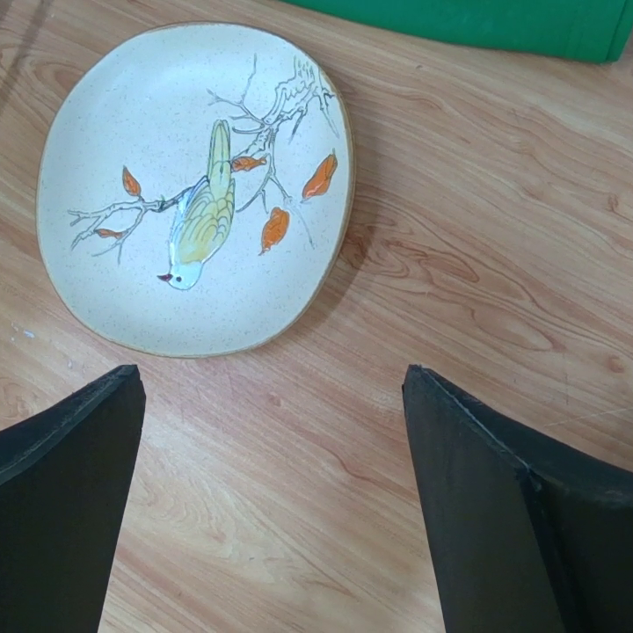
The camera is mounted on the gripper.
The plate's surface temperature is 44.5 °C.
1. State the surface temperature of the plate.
44.5 °C
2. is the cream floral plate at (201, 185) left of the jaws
Yes.
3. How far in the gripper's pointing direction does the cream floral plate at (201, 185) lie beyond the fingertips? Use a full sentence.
In the gripper's forward direction, the gap from the tips to the cream floral plate at (201, 185) measures 7.8 inches.
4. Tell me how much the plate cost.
Can't tell from the photo.
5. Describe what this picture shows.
A cream plate painted with a bird on a branch with orange leaves sits on a wood-grain surface, with a green object at the top edge and two dark gripper fingers in the foreground.
